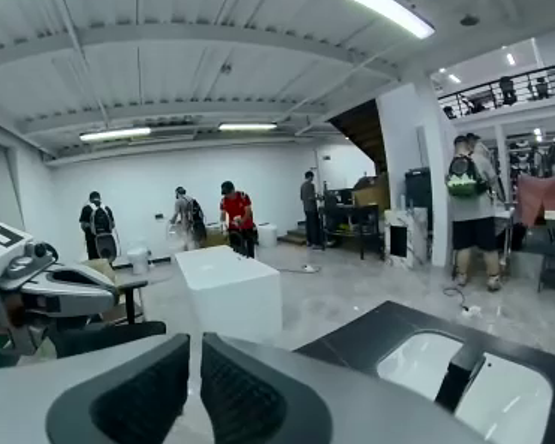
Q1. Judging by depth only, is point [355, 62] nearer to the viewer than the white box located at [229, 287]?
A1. No.

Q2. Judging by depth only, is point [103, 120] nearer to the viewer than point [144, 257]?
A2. Yes.

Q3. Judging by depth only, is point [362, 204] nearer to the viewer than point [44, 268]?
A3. No.

